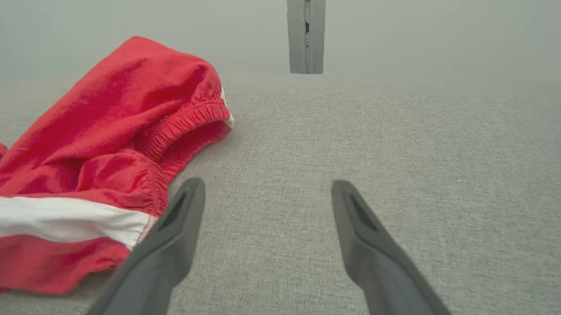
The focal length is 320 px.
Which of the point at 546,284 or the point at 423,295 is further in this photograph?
the point at 546,284

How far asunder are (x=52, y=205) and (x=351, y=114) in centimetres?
25.7

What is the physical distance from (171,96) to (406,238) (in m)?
0.20

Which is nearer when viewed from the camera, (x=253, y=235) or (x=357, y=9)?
(x=253, y=235)

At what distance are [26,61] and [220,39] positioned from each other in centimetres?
62.7

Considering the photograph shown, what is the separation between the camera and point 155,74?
251 millimetres

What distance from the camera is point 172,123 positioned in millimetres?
246

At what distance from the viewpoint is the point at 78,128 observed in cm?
23.3

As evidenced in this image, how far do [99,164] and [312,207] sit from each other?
0.15m

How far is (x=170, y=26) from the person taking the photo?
2.387ft

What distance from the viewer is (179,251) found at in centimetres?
8.1

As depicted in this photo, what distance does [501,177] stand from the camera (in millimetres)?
242

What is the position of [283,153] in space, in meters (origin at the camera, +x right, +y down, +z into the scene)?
(0.003, -0.003, 0.272)

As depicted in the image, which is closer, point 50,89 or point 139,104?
point 139,104

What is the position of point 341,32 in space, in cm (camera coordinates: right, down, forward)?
(12.3, -25.5, 66.6)

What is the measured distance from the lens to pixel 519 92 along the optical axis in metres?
0.35

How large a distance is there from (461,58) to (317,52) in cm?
27.9

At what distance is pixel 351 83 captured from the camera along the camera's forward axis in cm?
39.2

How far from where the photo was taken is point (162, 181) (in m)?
0.22

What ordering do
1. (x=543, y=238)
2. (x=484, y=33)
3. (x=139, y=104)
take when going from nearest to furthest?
(x=543, y=238)
(x=139, y=104)
(x=484, y=33)

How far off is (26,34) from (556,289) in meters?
1.14

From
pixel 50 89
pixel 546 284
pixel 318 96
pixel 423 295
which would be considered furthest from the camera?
pixel 50 89

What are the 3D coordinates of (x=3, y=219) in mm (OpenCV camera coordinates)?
(-152, 34, 162)
